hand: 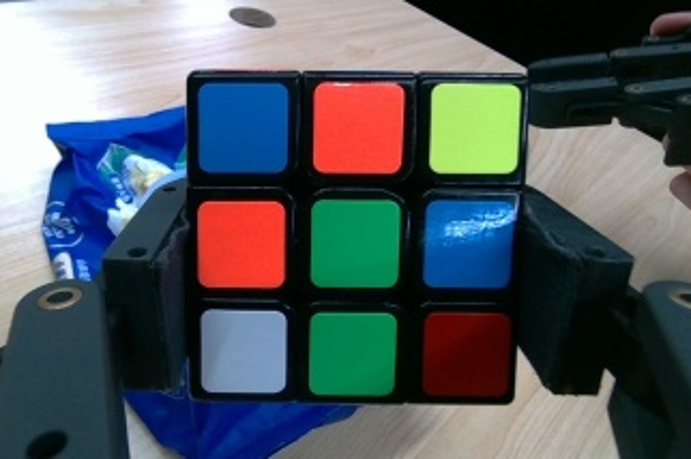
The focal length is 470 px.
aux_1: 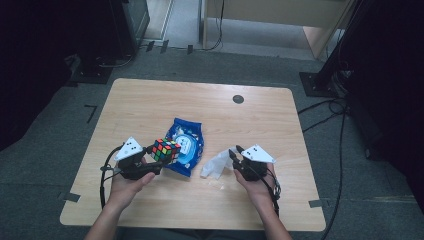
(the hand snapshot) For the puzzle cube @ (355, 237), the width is 6.1 centimetres.
